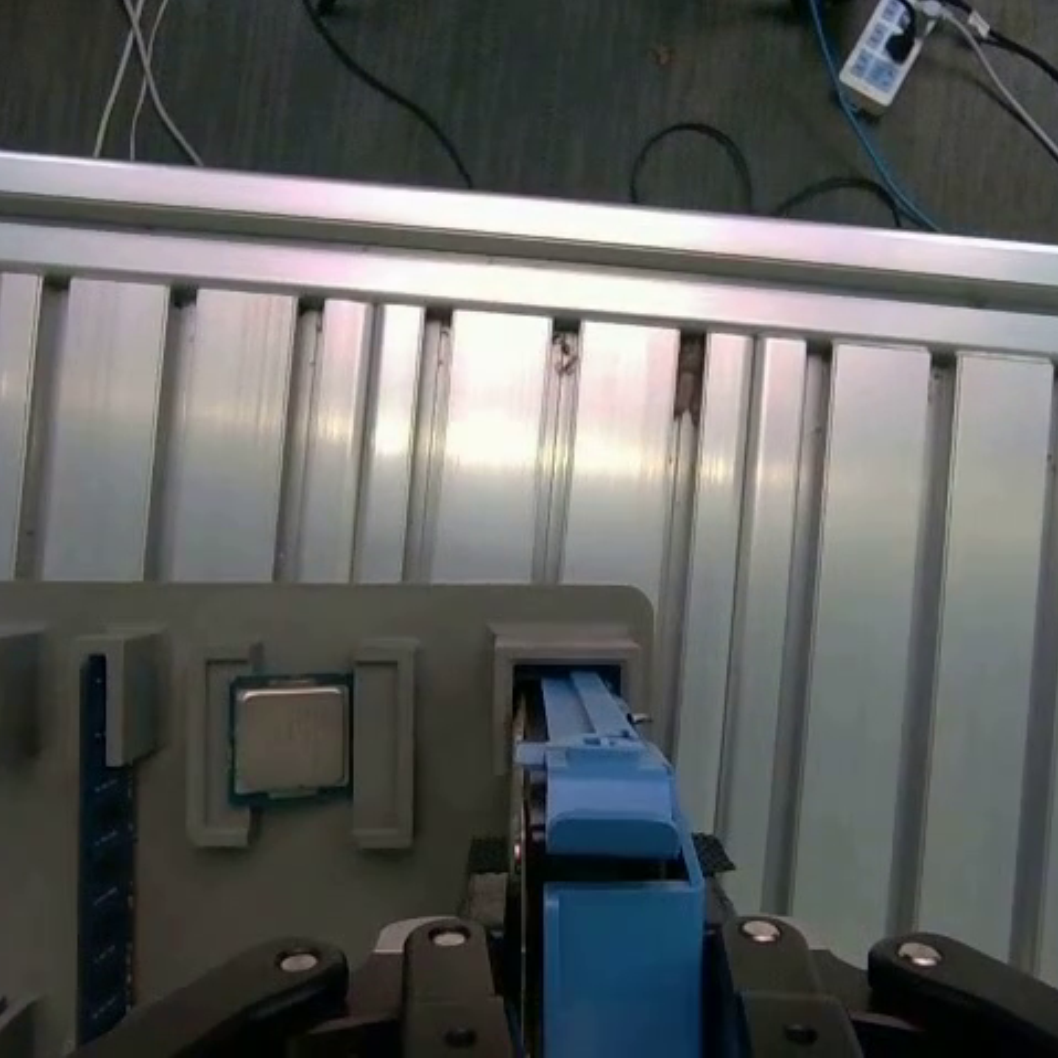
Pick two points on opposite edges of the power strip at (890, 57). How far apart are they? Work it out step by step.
Physical span ≈ 7.4 cm
Endpoints: (860, 40), (910, 68)
Apparent span = sqrt((910 - 860)^2 + (68 - 40)^2) = 57 px
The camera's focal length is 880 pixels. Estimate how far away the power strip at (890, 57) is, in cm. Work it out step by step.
Distance from the camera = focal length * physical span / apparent span = 880 * 7.4 / 57 = 114.2 cm
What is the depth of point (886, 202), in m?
1.13
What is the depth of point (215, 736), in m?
0.25
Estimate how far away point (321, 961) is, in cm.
10.5
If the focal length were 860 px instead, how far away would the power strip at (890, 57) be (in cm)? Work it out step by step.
Distance from the camera = focal length * physical span / apparent span = 860 * 7.4 / 57 = 111.6 cm
